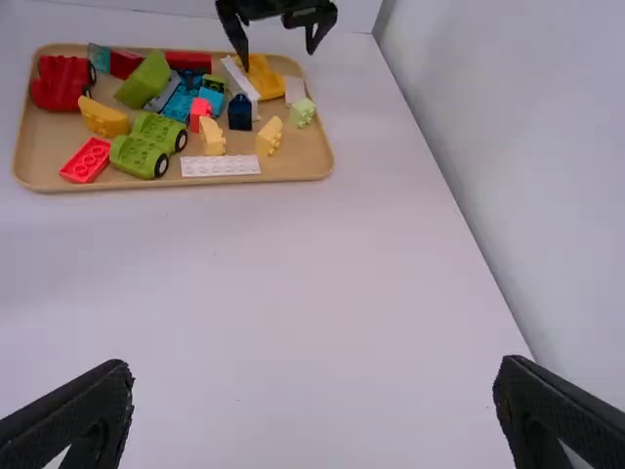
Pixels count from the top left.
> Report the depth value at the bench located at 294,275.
43.2 centimeters
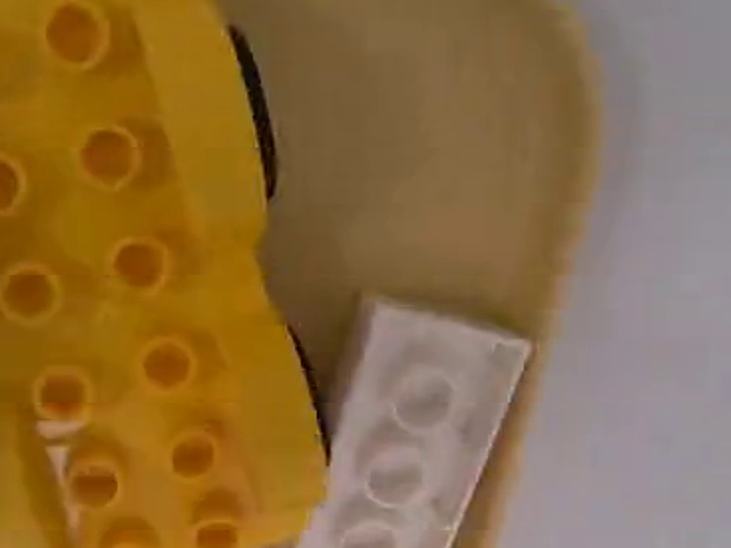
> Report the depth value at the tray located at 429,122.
14.7 centimeters
